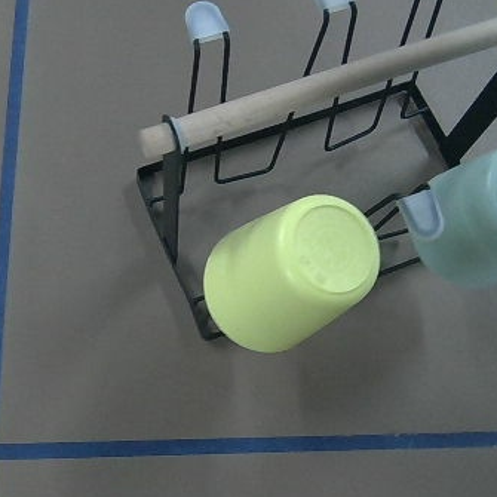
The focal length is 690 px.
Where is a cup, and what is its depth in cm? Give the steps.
Position in the image: (285, 273)
Endpoints: (263, 215), (320, 328)
Size in pixels = √((320 − 263)² + (328 − 215)²) = 127 px
Actual size ≈ 6.3 cm
Depth = focal length × actual size / size in pixels = 690 × 6.3 / 127 = 34.2 cm
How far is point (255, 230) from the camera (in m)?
0.347
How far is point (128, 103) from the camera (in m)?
0.520
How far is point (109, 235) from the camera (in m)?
0.486
